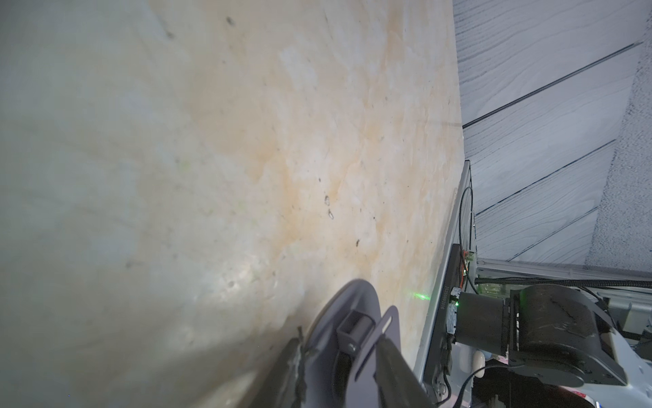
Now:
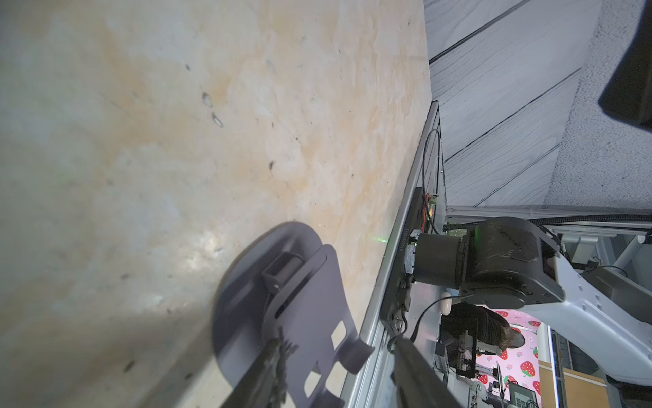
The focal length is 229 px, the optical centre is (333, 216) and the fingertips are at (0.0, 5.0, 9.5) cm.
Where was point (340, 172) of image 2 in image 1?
[399, 239]
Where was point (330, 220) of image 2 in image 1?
[391, 284]
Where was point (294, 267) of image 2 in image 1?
[366, 328]
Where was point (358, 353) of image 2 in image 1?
out of view
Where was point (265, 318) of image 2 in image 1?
[349, 381]
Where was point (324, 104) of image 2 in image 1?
[391, 185]
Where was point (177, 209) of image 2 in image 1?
[303, 288]
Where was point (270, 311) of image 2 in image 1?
[352, 374]
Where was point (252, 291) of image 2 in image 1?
[326, 347]
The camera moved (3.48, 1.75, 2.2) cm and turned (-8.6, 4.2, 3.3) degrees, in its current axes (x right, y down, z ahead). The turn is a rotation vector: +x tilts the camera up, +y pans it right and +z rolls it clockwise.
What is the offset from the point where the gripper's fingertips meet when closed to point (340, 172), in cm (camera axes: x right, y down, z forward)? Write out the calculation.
Same point in image 1: (399, 239)
Lens distortion: small
With the camera's turn undone = (399, 239) rotated by (8.6, -4.2, -3.3) degrees = (381, 201)
Parallax in x = 381 - 340 = 41 px
Pixels from centre = 381 - 333 = 48 px
Depth = (focal length * move right - pixels from centre * move ahead) / parallax = (229 * 3.48 - 48 * 2.2) / 41 = (796.92 - 105.6) / 41 = 691.32 / 41 = 16.9 cm
Right of the camera = (x - centre x) * depth / focal length = (340 - 333) * 16.9 / 229 = 0.5 cm
Down from the camera = (y - centre y) * depth / focal length = (172 - 216) * 16.9 / 229 = -3.2 cm
Offset = (right, down, depth) - fingertips = (0.5, -3.2, 16.9) - (0.0, 5.0, 9.5) = (0.5, -8.2, 7.4) cm
Between the fingers? no
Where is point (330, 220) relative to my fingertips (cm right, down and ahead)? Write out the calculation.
Same point in image 1: (391, 284)
Lens distortion: small
With the camera's turn undone = (391, 284) rotated by (8.6, -4.2, -3.3) degrees = (375, 244)
Parallax in x = 375 - 330 = 45 px
Pixels from centre = 375 - 333 = 42 px
Depth = (focal length * move right - pixels from centre * move ahead) / parallax = (229 * 3.48 - 42 * 2.2) / 45 = (796.92 - 92.4) / 45 = 704.52 / 45 = 15.7 cm
Right of the camera = (x - centre x) * depth / focal length = (330 - 333) * 15.7 / 229 = -0.2 cm
Down from the camera = (y - centre y) * depth / focal length = (220 - 216) * 15.7 / 229 = 0.3 cm
Offset = (right, down, depth) - fingertips = (-0.2, 0.3, 15.7) - (0.0, 5.0, 9.5) = (-0.2, -4.7, 6.2) cm
Between the fingers? no
